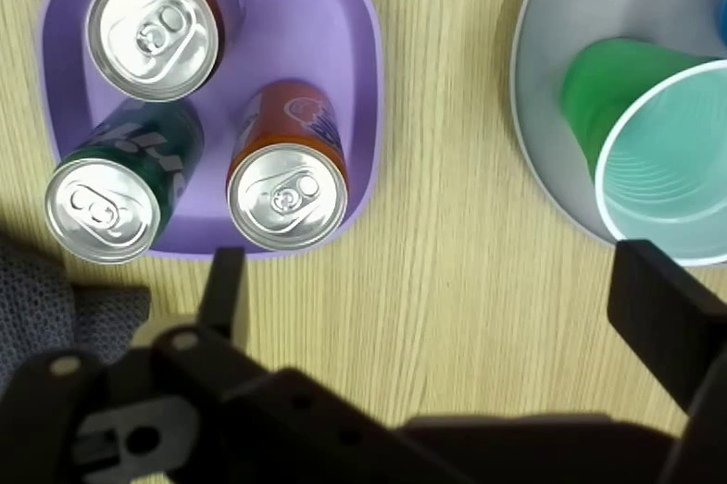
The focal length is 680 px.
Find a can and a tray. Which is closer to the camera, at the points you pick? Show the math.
Can: at (285, 177), depth ≈ 29.5 cm
Tray: at (307, 38), depth ≈ 37.6 cm
Compare the depths: 29.5 < 37.6
Closer: can
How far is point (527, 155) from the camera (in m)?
0.39
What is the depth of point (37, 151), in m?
0.41
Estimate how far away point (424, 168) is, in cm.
40.7
